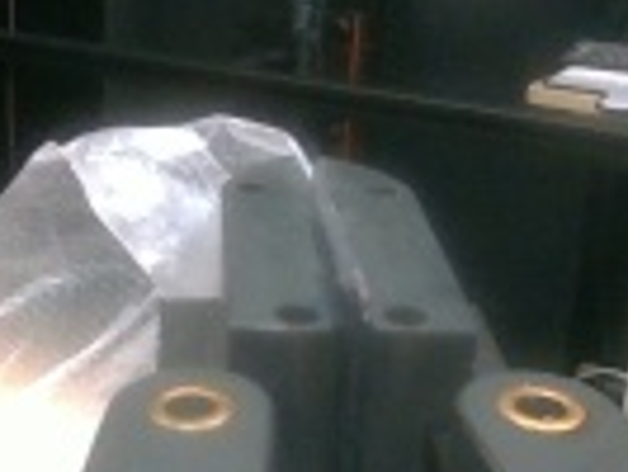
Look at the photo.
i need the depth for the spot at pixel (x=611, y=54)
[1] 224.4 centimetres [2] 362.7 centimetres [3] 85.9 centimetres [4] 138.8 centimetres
4
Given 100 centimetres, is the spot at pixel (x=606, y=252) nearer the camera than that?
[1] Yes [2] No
2
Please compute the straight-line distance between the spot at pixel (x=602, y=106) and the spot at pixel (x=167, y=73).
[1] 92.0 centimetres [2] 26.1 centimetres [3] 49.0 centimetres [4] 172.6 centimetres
3
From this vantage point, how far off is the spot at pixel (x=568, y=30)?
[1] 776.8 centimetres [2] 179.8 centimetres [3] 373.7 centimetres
2
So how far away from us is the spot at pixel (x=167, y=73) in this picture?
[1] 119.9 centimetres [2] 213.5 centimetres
1
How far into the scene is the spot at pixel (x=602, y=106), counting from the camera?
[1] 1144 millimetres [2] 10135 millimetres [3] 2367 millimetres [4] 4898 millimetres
1
